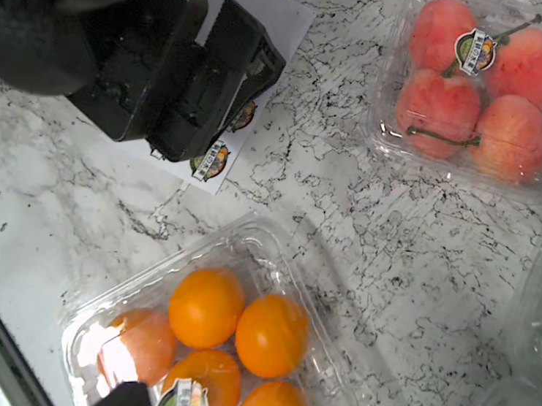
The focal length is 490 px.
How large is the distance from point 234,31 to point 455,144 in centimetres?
11.4

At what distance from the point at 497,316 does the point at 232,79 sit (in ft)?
0.548

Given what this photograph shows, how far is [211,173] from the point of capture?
0.286 meters

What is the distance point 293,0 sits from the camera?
11.98 inches

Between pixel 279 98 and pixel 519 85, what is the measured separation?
0.136 meters

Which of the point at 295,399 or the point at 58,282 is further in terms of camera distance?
the point at 58,282

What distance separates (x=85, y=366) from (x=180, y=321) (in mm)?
62

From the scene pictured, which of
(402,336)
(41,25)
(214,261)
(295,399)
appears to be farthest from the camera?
(214,261)

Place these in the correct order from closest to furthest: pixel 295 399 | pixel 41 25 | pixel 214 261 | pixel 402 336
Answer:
pixel 41 25 → pixel 295 399 → pixel 402 336 → pixel 214 261

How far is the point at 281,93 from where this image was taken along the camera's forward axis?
0.290 meters

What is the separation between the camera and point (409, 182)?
0.262 meters

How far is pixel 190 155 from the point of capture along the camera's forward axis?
0.232 m

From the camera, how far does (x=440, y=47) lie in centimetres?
23.5

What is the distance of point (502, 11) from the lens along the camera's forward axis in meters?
0.274

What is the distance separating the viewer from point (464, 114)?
0.223 m

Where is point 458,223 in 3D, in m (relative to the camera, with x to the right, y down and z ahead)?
(0.100, 0.011, 0.251)

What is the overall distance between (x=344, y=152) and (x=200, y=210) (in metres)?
0.082

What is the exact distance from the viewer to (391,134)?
270 mm

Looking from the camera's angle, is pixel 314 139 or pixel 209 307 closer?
pixel 209 307

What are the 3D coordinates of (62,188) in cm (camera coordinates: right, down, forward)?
(-10.7, -1.0, 30.1)

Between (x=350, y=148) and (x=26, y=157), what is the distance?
0.584 ft

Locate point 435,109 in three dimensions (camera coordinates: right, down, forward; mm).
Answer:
(80, -43, 227)
